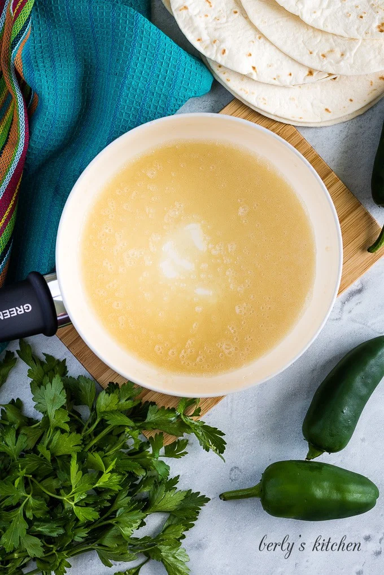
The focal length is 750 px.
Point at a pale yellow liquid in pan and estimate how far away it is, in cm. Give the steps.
Pixel: (199, 258)
Opposite edges: (138, 356), (259, 158)
Apparent size = √((259 - 138)² + (356 - 158)²) = 232 px
Real size ≈ 16.0 cm
Depth = focal length × real size / apparent size = 750 × 16.0 / 232 = 51.7 cm
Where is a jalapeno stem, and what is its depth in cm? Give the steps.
Pixel: (242, 493)
Opposite edges: (219, 497), (261, 490)
Apparent size = √((261 - 219)² + (497 - 490)²) = 43 px
Real size ≈ 3.0 cm
Depth = focal length × real size / apparent size = 750 × 3.0 / 43 = 52.3 cm
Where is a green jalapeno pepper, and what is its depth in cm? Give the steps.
Pixel: (311, 491)
Opposite edges: (222, 493), (378, 494)
Apparent size = √((378 - 222)² + (494 - 493)²) = 156 px
Real size ≈ 11.2 cm
Depth = focal length × real size / apparent size = 750 × 11.2 / 156 = 53.8 cm
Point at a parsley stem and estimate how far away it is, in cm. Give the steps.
Pixel: (48, 491)
Opposite edges: (30, 478), (69, 502)
Apparent size = √((69 - 30)² + (502 - 478)²) = 46 px
Real size ≈ 3.0 cm
Depth = focal length × real size / apparent size = 750 × 3.0 / 46 = 48.9 cm
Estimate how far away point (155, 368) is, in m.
0.523
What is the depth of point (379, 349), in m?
0.540
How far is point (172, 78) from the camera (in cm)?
51.0
